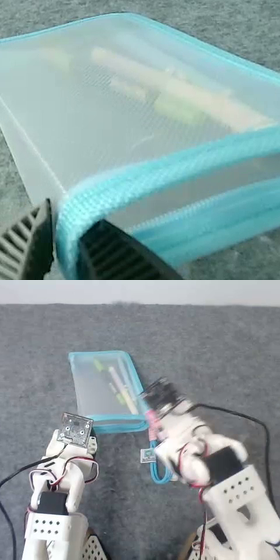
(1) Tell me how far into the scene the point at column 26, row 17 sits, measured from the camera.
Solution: 287 millimeters
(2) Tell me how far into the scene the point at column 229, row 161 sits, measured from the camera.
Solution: 123 millimeters
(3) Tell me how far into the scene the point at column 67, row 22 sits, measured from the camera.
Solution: 280 millimeters
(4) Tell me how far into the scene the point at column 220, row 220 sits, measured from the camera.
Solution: 139 millimeters
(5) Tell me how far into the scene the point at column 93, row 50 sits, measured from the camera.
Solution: 229 millimeters
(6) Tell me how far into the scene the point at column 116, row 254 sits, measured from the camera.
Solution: 101 millimeters
